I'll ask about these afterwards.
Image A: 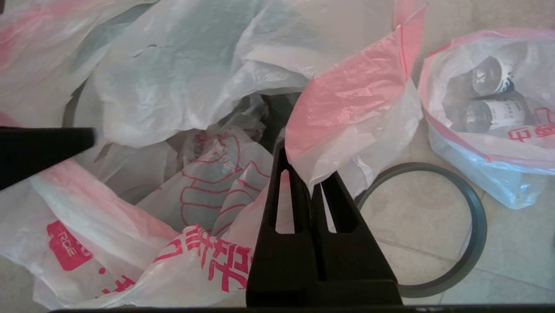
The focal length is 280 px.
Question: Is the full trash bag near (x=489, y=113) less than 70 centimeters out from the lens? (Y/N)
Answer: Y

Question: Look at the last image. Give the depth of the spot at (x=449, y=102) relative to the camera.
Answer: 43 centimeters

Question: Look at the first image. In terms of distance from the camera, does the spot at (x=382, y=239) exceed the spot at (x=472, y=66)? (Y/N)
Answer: Y

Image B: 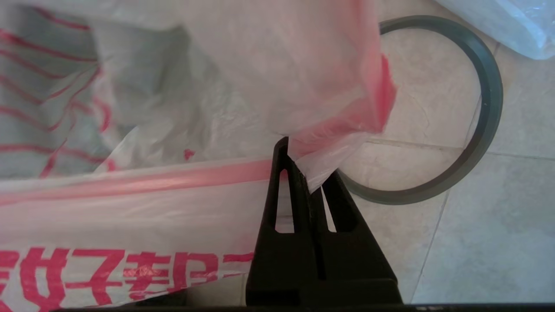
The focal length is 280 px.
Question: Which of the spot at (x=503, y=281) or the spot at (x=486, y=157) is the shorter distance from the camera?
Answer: the spot at (x=486, y=157)

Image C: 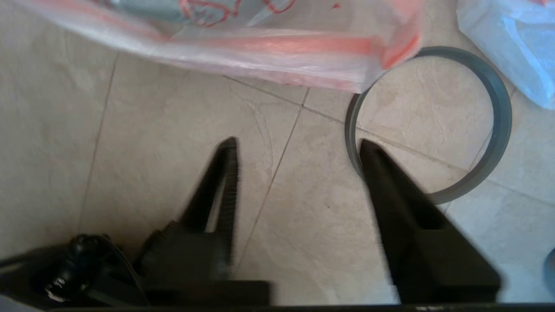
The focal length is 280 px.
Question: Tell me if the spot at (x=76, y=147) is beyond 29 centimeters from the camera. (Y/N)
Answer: Y

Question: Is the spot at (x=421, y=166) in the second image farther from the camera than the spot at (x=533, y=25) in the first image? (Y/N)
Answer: N

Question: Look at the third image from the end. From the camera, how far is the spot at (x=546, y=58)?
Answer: 38 centimeters

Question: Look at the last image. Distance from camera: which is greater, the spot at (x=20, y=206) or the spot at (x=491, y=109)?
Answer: the spot at (x=20, y=206)

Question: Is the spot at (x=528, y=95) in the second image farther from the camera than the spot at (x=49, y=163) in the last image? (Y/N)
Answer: N

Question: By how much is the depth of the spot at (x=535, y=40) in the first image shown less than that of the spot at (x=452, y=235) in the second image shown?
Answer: 7 centimeters

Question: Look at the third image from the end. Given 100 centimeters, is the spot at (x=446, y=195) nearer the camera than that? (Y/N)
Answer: Y

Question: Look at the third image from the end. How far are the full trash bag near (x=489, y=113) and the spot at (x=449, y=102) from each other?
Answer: 6 centimeters

